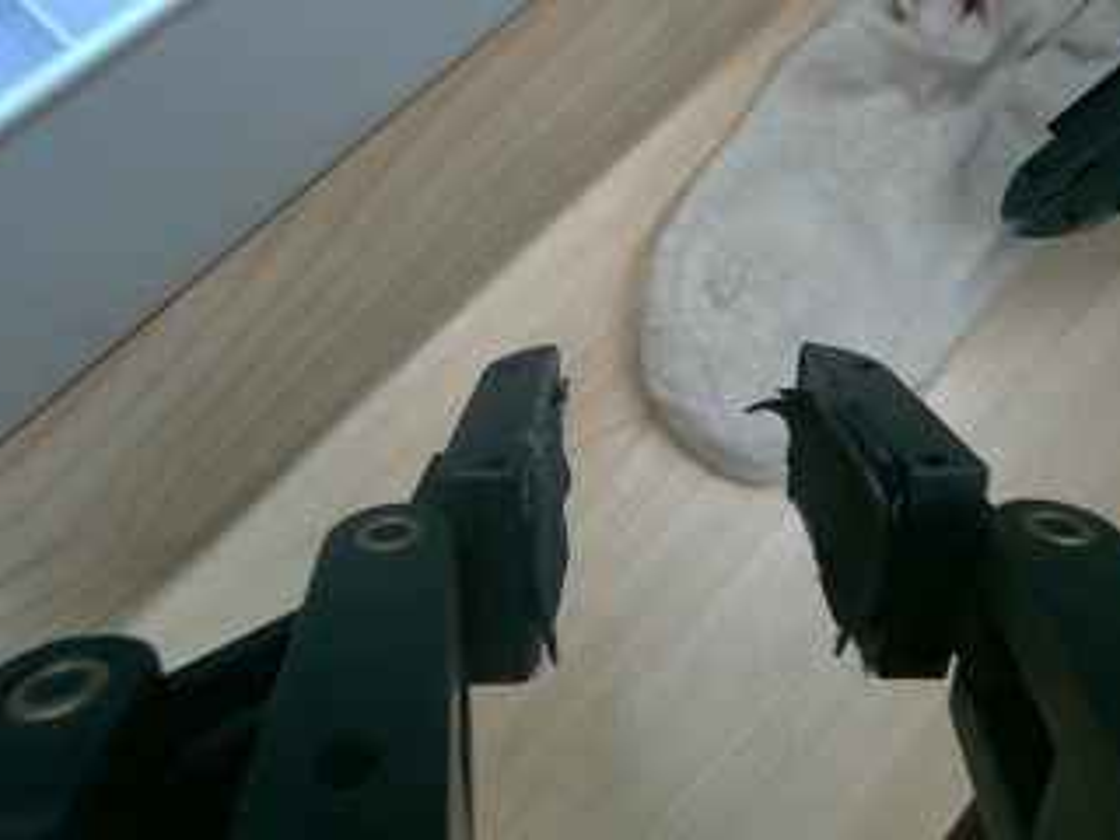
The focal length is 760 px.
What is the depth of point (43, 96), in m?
0.094
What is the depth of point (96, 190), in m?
0.115
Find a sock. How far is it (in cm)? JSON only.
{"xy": [831, 225], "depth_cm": 20.2}
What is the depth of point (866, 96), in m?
0.200
